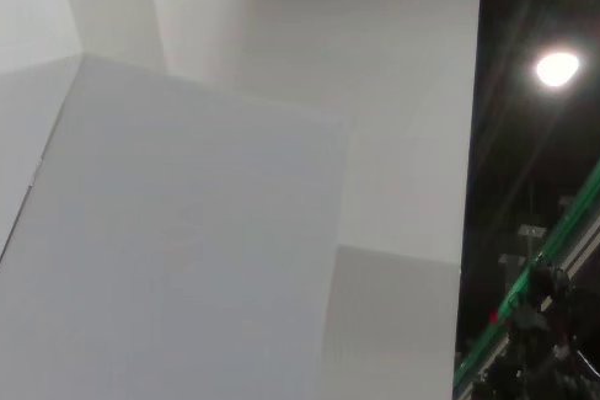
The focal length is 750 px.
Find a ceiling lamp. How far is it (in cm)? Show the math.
Pixel: (555, 69)
Endpoints: (543, 82), (570, 54)
Apparent size = sqrt((570 - 543)^2 + (82 - 54)^2) = 39 px
Actual size: about 17.8 cm
Distance = focal length * actual size / apparent size = 750 * 17.8 / 39 = 342.3 cm
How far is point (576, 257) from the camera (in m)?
4.123
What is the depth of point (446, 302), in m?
1.964
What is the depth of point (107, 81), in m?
1.017
